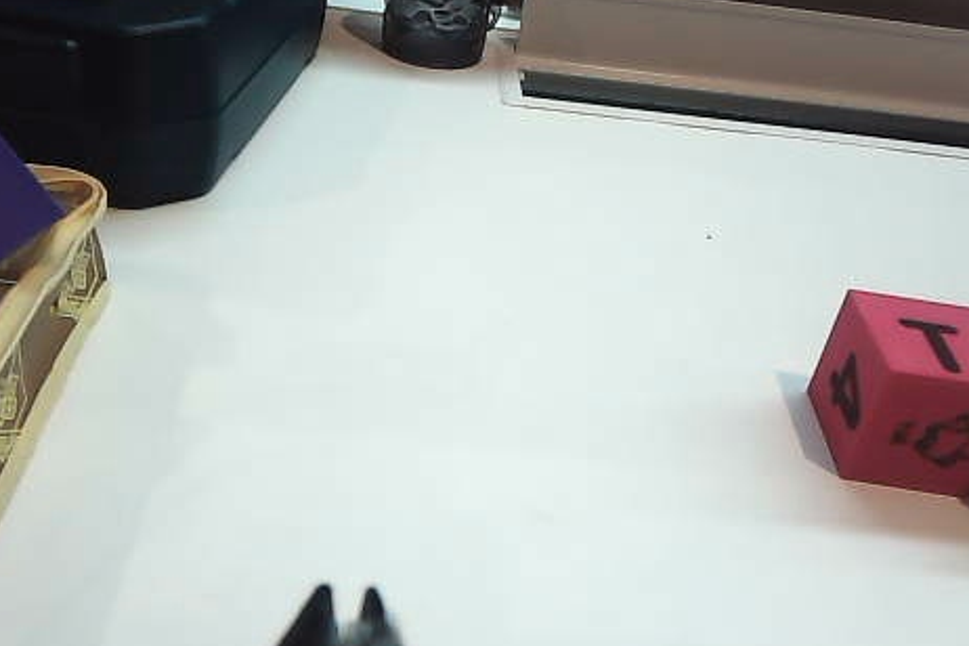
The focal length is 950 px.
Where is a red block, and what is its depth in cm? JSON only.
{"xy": [919, 393], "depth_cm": 32.2}
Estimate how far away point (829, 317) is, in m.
0.44
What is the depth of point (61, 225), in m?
0.34
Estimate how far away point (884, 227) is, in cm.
52.5
